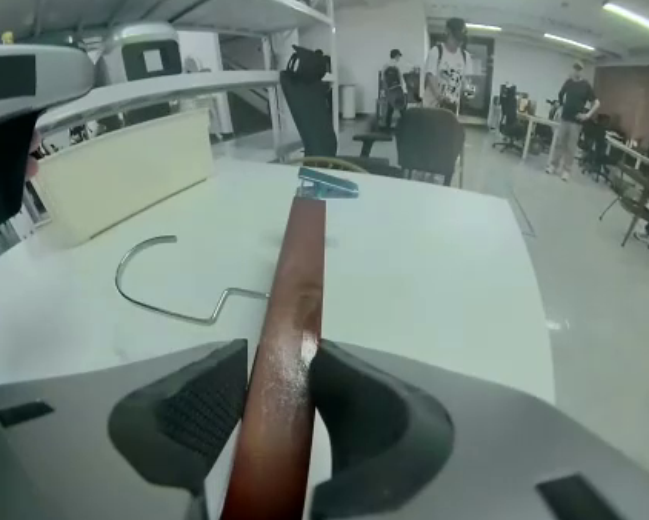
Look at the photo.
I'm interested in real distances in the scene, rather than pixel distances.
(1) So how far is the point at (471,205) from the point at (448,156)?
Solution: around 125.6 cm
(2) If you measured straight from the point at (482,228) to the point at (306,283) with a ruler, what would you get?
Solution: around 26.8 cm
(3) For this image, determine the depth of the point at (471,205).
Solution: around 32.4 cm
(4) Between the point at (482,228) and the point at (306,283), which is nearer the lens?
Solution: the point at (306,283)
(5) Along the viewing direction, how far away is the point at (448,156)?
Solution: around 130.3 cm
(6) Please identify which of the point at (277,171) and the point at (409,279) is nearest the camera.
Solution: the point at (409,279)
